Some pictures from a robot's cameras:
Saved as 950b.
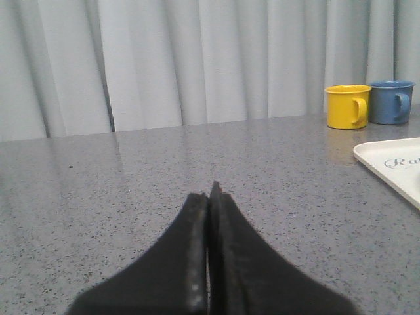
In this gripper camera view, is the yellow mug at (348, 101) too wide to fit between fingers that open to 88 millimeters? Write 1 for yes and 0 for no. 0
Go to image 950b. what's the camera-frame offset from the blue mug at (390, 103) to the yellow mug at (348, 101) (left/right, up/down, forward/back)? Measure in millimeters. left: 74, then up: 3, then back: 6
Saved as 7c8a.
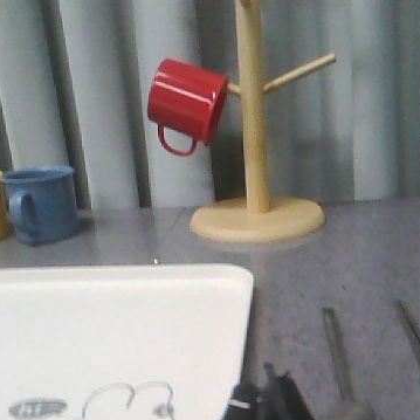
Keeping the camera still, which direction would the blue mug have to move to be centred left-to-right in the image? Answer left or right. right
